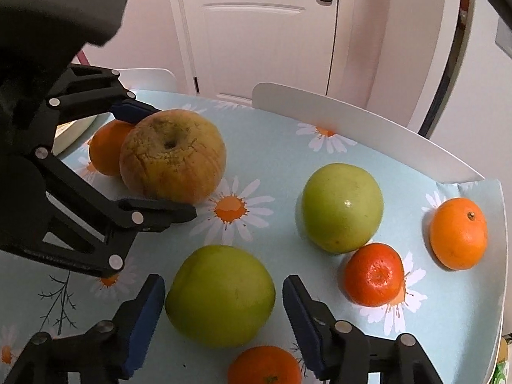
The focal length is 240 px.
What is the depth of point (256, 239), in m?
0.158
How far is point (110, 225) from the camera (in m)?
0.105
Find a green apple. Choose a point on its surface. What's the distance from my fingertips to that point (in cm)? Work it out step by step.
Where the fingertips would meet: at (224, 285), depth ≈ 12.9 cm
Green apple: at (220, 298), depth ≈ 9.1 cm
Ahead = object depth - fingertip depth = 9.1 - 12.9 = -3.8 cm
Right of the fingertips ≈ -0.2 cm
Down from the fingertips ≈ -0.5 cm
Total distance = √(ahead² + right² + down²) = √((-3.8)² + (-0.2)² + (-0.5)²) = 3.8 cm
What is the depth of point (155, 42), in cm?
90.7
